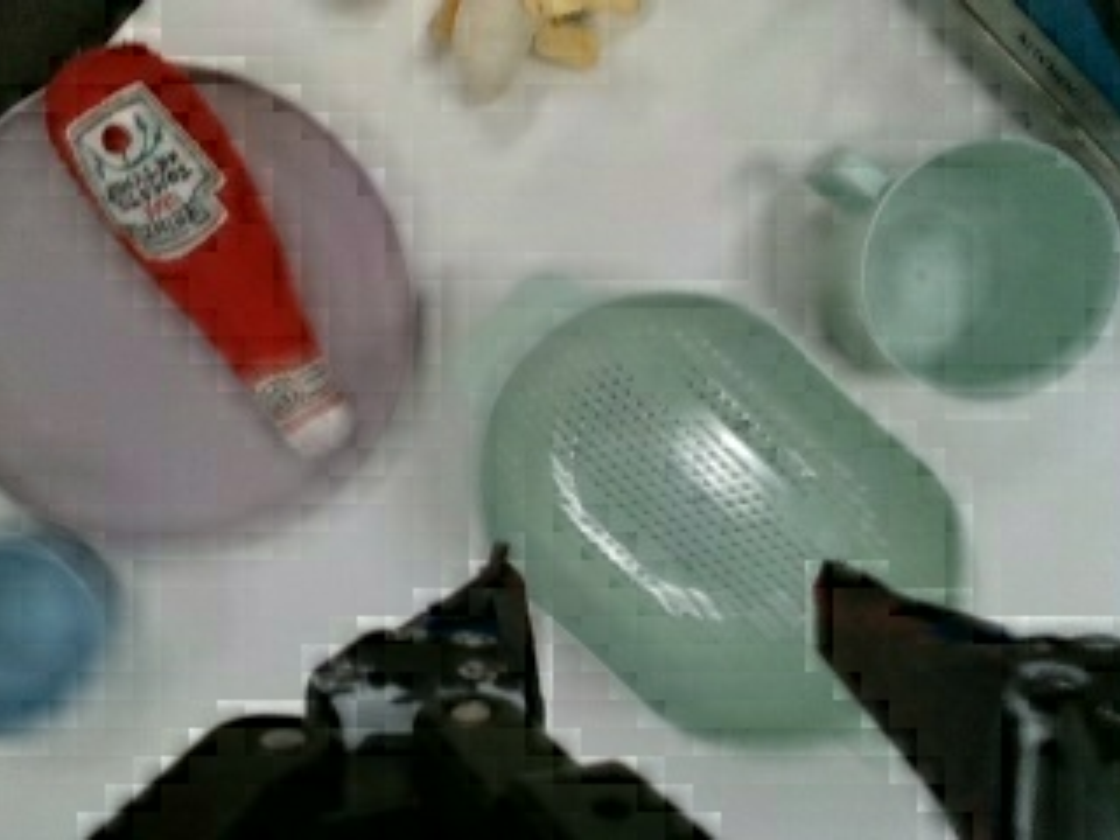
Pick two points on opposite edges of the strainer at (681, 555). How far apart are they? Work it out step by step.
Real span ≈ 18.7 cm
Edge pixels: (593, 653), (836, 386)
Span in pixels = √((836 - 593)² + (653 - 386)²) = 361 px
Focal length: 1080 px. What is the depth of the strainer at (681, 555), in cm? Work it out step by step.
Distance from the camera = focal length · real span / span in pixels = 1080 · 18.7 / 361 = 55.9 cm
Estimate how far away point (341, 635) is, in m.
0.573
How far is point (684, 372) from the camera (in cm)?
56.2
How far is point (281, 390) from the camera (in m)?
0.536
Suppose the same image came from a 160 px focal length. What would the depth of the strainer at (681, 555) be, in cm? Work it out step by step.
Distance from the camera = focal length · real span / span in pixels = 160 · 18.7 / 361 = 8.3 cm
